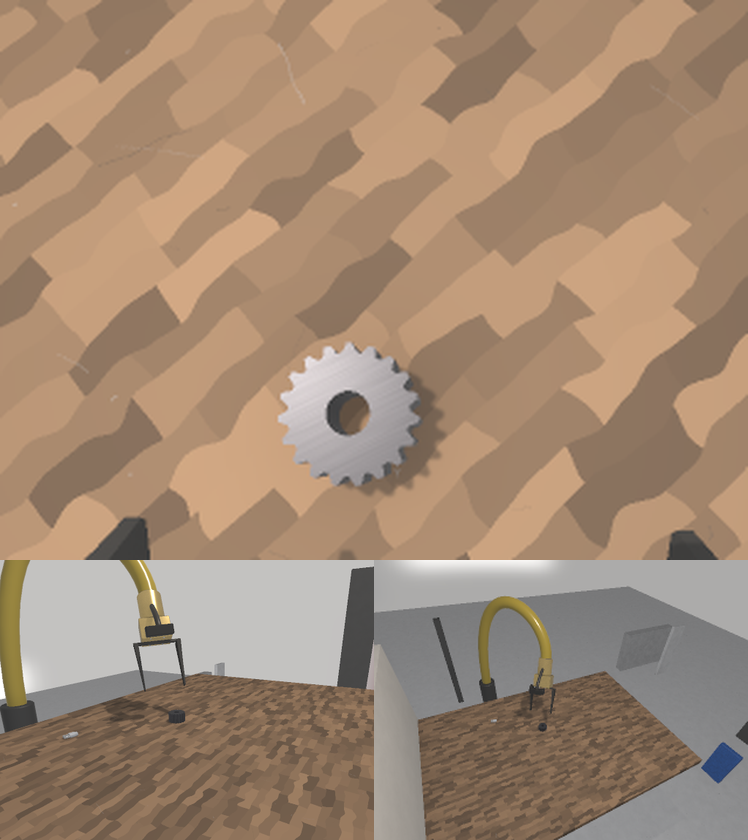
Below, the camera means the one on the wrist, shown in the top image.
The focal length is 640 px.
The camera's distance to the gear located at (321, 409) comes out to 19 cm.
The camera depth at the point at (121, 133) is 25 cm.
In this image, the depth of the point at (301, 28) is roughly 25 cm.
